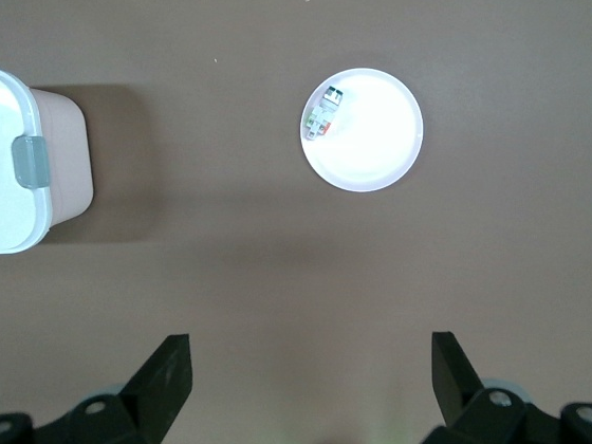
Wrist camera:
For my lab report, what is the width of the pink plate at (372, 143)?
Around 18.7 cm.
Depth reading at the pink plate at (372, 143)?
Around 63.5 cm.
